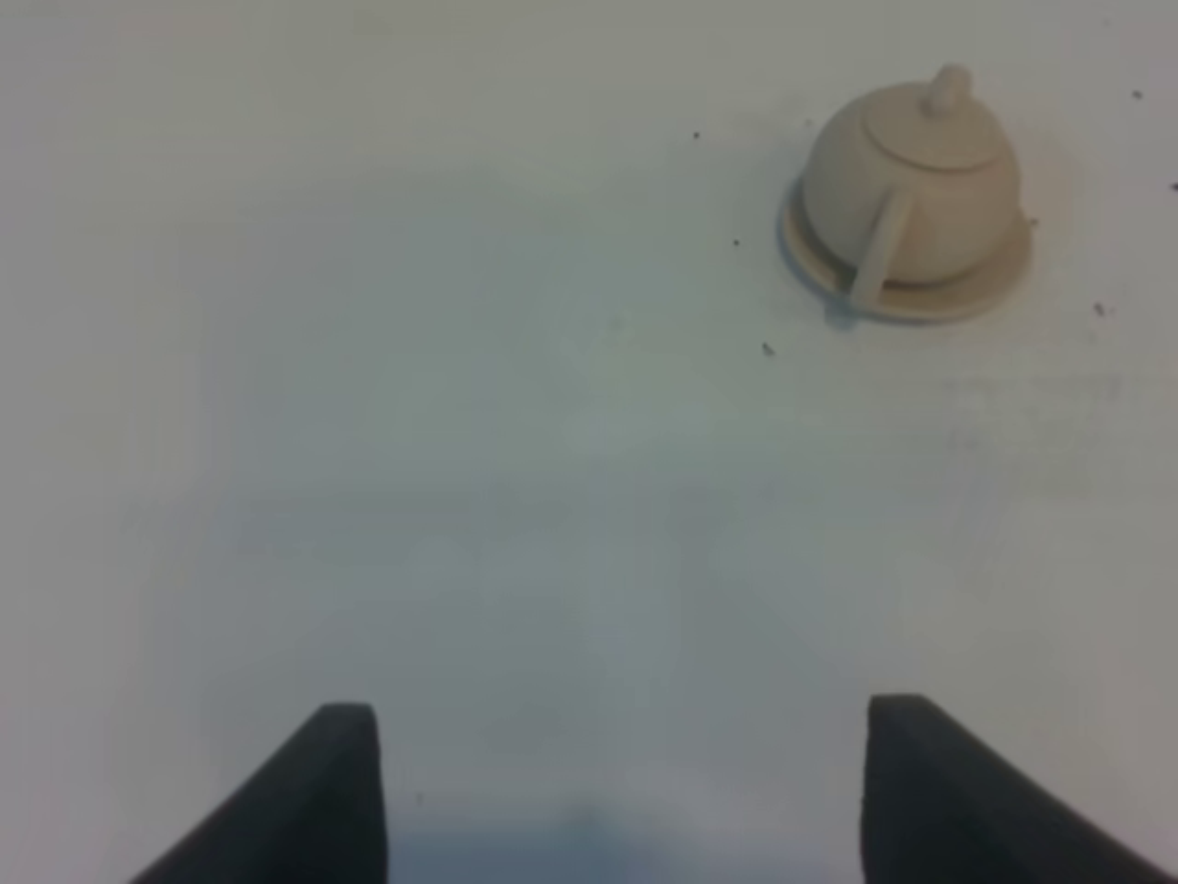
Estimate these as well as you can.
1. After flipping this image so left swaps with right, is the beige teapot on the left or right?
left
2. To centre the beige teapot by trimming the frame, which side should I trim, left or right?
left
